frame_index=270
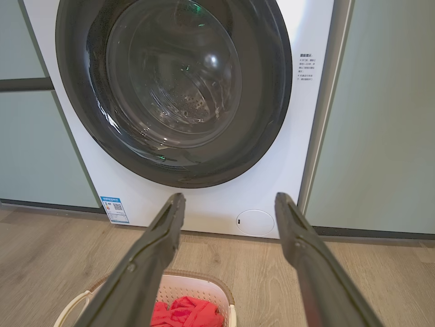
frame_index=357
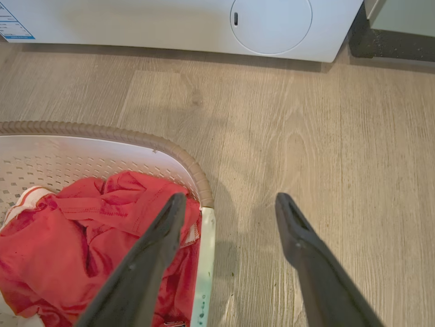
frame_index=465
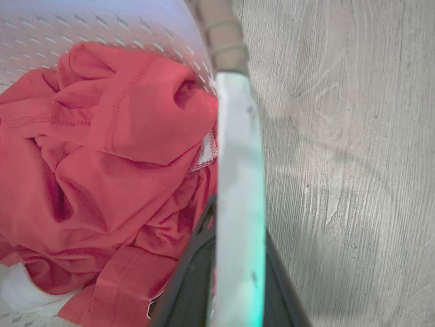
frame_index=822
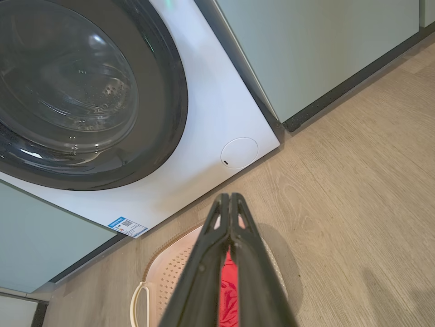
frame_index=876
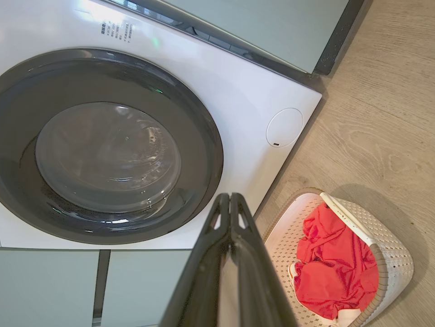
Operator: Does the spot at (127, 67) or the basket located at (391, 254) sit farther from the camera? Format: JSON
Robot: {"value": "spot at (127, 67)"}
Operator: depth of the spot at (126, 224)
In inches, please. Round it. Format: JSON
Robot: {"value_in": 24}
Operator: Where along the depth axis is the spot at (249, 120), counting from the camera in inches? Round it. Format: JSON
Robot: {"value_in": 22}
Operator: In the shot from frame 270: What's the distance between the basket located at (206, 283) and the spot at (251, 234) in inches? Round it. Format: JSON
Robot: {"value_in": 11}
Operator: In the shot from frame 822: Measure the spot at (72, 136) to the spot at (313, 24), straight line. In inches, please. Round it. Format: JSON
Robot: {"value_in": 24}
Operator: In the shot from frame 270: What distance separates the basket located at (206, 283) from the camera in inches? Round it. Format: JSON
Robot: {"value_in": 18}
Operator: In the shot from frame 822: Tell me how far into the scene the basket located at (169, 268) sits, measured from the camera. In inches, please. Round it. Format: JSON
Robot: {"value_in": 22}
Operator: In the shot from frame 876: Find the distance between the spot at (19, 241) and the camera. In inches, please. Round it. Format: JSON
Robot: {"value_in": 22}
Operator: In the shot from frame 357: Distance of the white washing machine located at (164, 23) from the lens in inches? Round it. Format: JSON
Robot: {"value_in": 13}
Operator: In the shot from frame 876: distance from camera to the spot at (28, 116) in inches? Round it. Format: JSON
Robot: {"value_in": 16}
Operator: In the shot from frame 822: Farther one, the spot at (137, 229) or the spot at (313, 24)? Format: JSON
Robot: {"value": "spot at (137, 229)"}
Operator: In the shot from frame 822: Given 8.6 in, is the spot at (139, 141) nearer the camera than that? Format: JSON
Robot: {"value": false}
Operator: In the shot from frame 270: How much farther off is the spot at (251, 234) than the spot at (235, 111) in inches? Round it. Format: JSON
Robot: {"value_in": 9}
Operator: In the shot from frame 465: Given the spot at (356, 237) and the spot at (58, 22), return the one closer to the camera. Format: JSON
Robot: {"value": "spot at (58, 22)"}
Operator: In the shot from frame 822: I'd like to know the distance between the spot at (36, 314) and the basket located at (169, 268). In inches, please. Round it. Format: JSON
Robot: {"value_in": 34}
